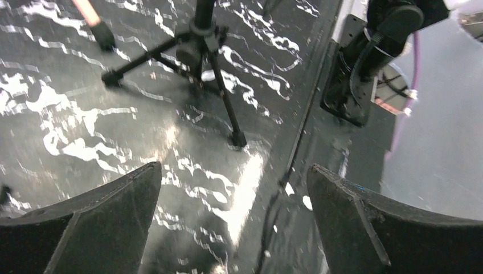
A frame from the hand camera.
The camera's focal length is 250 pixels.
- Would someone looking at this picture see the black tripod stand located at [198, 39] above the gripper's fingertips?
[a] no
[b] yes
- [b] yes
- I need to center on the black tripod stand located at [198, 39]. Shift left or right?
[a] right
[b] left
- [b] left
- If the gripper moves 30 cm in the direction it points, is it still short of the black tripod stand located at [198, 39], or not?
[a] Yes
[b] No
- [b] No
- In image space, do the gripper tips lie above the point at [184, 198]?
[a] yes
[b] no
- [a] yes
